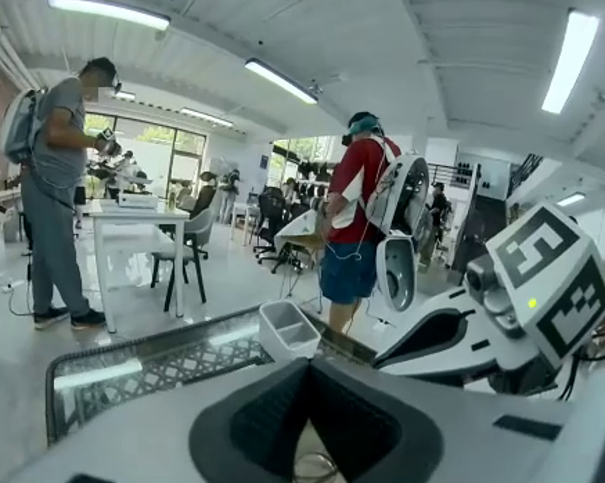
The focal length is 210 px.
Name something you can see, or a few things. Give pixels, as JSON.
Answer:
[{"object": "glasses", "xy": [309, 468]}]

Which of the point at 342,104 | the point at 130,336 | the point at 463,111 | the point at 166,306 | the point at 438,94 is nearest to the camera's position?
the point at 130,336

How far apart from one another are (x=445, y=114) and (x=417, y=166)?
2.29 meters

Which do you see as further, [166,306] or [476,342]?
[166,306]

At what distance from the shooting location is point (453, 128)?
8.813ft

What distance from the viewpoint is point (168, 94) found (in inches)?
120.32

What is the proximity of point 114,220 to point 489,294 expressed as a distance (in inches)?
56.46

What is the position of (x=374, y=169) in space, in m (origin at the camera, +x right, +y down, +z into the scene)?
(0.386, -0.391, 1.067)

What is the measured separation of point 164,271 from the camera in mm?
2083

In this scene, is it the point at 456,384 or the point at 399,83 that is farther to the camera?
the point at 399,83

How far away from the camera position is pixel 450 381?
11.6 centimetres

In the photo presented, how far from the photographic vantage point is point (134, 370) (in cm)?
27.2

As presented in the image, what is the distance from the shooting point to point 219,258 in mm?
2865

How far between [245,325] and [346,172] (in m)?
0.93

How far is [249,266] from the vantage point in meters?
2.83

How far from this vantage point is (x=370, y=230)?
1125mm

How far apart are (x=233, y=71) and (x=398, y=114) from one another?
2672mm

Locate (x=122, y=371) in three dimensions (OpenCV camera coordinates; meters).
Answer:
(-0.319, 0.225, 0.257)
